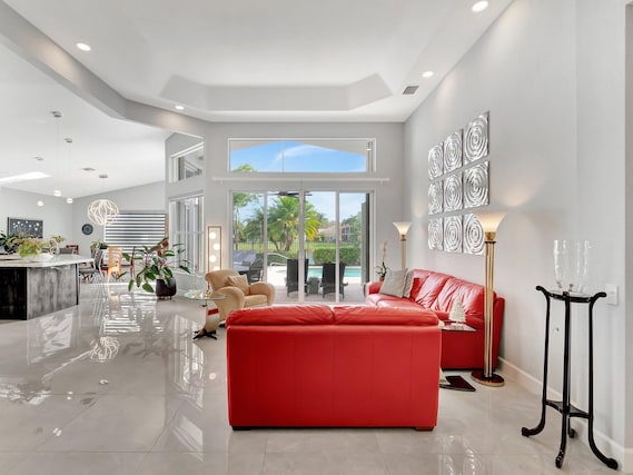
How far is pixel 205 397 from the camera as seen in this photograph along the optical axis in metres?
2.75

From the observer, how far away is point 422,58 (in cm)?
433

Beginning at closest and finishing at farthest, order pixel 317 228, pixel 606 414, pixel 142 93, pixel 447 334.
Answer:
pixel 606 414, pixel 447 334, pixel 142 93, pixel 317 228

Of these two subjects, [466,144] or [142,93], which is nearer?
[466,144]

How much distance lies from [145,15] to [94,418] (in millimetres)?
4038

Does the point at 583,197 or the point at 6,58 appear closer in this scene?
the point at 583,197

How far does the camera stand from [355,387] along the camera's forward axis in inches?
88.8

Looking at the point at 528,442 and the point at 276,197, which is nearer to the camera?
the point at 528,442

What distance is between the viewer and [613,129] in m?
2.10

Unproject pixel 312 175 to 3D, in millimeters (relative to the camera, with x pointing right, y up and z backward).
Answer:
(-97, 1212, -6517)

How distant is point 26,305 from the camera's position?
510 centimetres

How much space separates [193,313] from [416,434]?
4425 mm

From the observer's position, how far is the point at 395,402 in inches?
89.4

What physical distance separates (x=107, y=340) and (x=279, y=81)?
15.0 ft

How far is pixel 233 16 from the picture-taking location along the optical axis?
12.4ft

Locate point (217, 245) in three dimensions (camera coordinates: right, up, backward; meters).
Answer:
(-1.94, -0.15, -6.46)

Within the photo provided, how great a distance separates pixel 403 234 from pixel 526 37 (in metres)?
3.09

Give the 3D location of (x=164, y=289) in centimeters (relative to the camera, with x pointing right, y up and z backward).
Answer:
(-322, -110, -694)

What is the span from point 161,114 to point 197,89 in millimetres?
896

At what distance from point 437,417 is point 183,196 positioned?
6483mm

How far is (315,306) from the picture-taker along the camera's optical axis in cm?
234

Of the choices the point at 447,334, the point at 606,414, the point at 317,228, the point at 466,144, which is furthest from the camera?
the point at 317,228

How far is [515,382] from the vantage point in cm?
317
